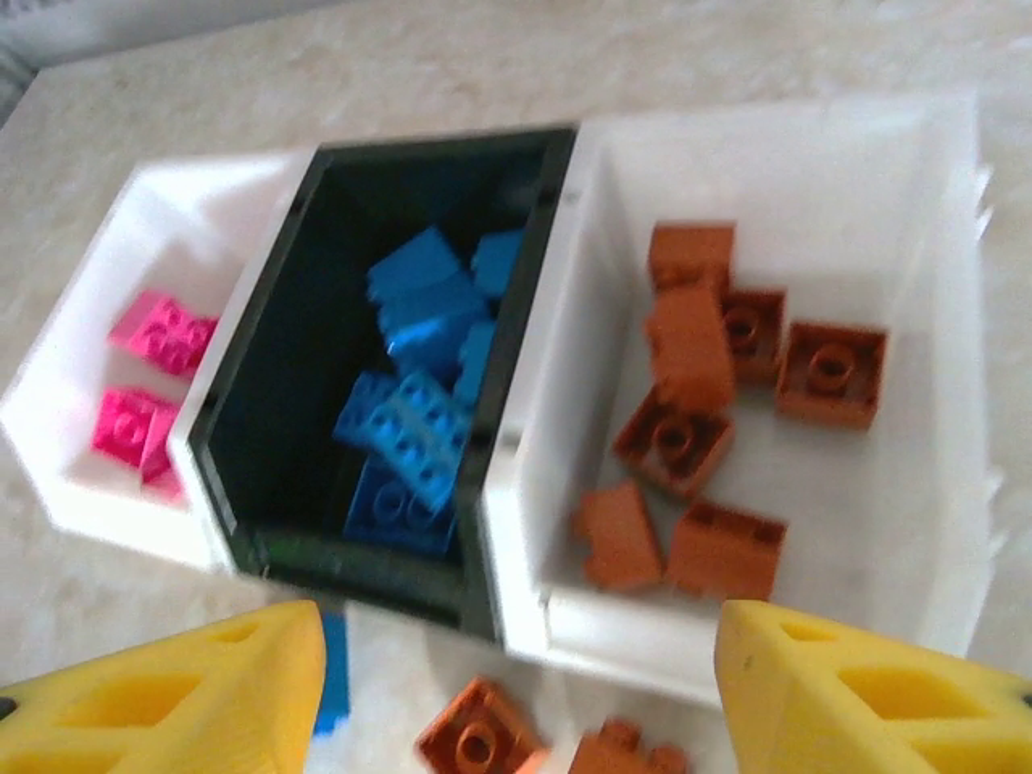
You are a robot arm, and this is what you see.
Would denying that the blue brick seen at column 424, row 262 is to the left of the orange-brown brick seen at column 694, row 366 be a mistake?
yes
After a horizontal flip of the picture, would the blue brick seen at column 424, row 262 sit further to the right or left than the orange-brown lego seen at column 829, row 379?
right
